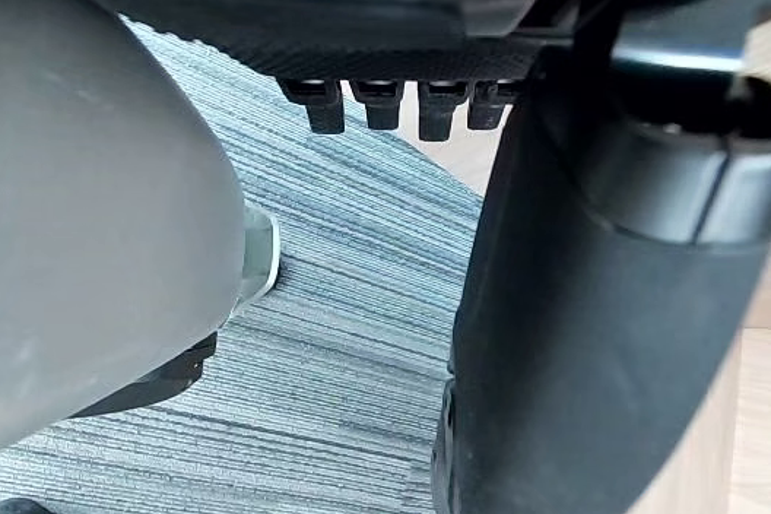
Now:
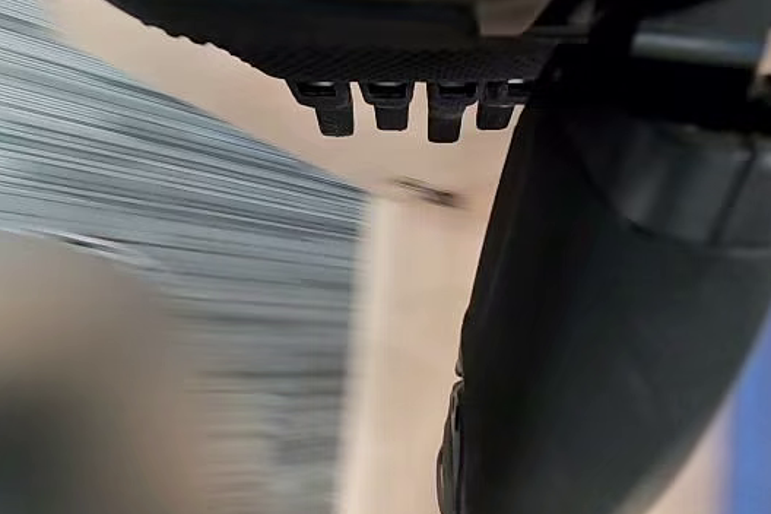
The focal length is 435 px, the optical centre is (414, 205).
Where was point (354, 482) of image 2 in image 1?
out of view
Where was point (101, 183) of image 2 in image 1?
[303, 201]
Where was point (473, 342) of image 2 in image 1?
on the gripper
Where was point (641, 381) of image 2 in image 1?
on the gripper
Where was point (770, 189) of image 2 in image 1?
on the gripper
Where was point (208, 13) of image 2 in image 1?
on the gripper
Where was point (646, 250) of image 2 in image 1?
on the gripper
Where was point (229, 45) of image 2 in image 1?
on the gripper
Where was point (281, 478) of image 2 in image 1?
out of view
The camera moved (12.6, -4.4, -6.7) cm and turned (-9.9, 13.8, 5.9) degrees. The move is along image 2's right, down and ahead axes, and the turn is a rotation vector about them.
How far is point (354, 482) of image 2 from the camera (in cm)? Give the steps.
Match in image 1: out of view, so can't triangulate
Depth: about 65.1 cm
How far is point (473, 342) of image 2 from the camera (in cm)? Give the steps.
Match in image 1: it moves with the camera, so can't triangulate
Depth: about 6.6 cm
